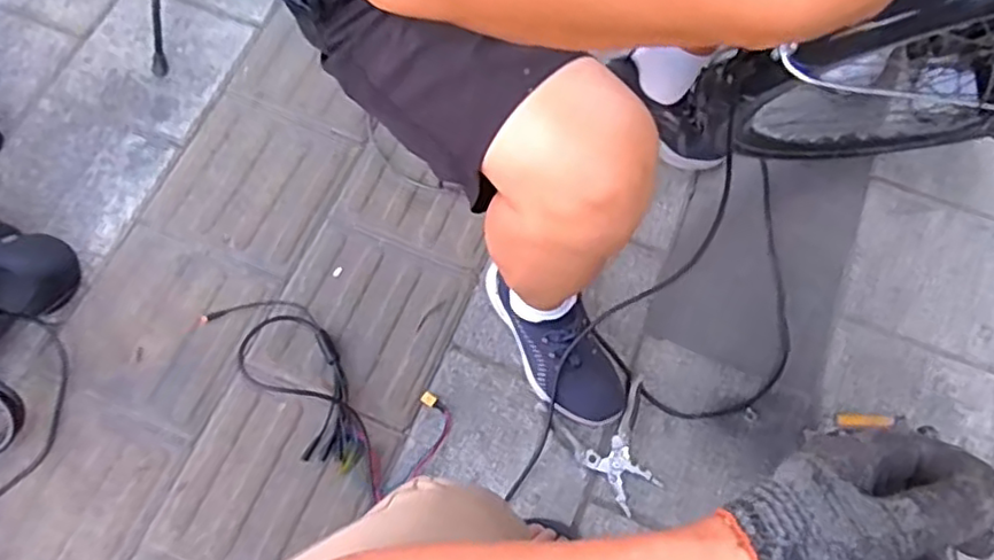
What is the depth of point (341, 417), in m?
0.965
